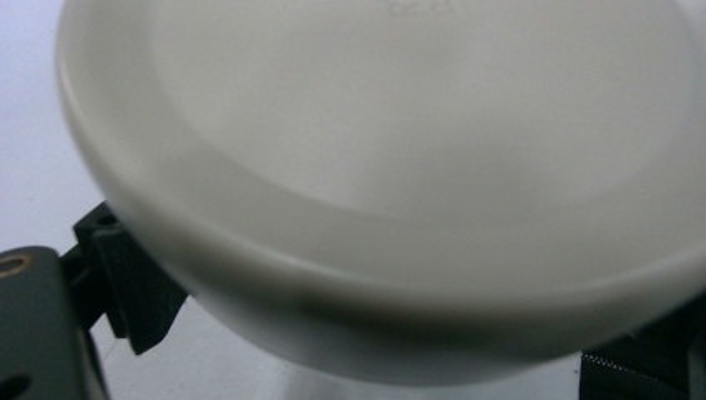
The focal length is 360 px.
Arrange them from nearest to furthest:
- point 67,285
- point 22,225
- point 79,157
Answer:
1. point 67,285
2. point 22,225
3. point 79,157

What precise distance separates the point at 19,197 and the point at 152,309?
0.20m

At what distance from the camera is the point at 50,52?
0.27m

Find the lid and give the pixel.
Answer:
(383, 167)

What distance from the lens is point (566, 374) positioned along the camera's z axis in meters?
0.17

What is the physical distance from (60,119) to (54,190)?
5.8cm

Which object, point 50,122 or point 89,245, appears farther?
point 50,122

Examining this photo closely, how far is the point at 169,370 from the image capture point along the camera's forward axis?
16.0 centimetres

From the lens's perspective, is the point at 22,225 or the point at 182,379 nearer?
the point at 182,379

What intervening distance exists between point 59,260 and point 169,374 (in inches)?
4.48

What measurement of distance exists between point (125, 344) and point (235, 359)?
5.2 cm

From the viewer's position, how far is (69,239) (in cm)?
19.1

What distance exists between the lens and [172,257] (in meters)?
0.08

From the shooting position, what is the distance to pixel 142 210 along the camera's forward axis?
76mm

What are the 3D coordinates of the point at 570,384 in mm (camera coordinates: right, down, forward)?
(99, 84, 163)

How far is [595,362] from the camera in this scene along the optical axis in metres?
0.17

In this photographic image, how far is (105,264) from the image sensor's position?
7.0 centimetres

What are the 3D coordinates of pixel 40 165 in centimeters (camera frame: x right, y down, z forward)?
(-18.7, -2.1, 21.4)
